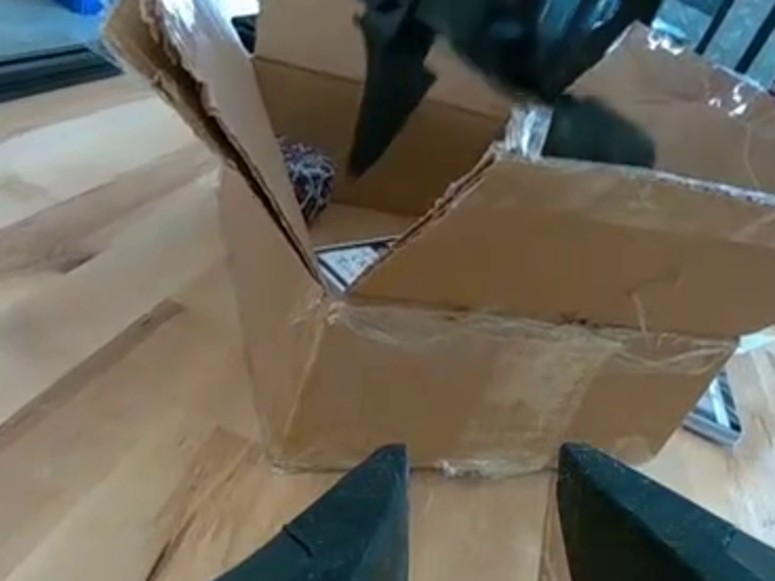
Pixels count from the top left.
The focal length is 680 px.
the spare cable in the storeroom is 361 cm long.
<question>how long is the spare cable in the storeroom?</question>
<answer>the spare cable is 361 cm long.</answer>
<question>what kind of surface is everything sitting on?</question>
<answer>a light wooden surface</answer>
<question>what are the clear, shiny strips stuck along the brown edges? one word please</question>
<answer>tape</answer>
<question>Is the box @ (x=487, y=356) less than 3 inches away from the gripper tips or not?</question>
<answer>No.</answer>
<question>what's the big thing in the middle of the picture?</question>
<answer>it's an open cardboard box.</answer>
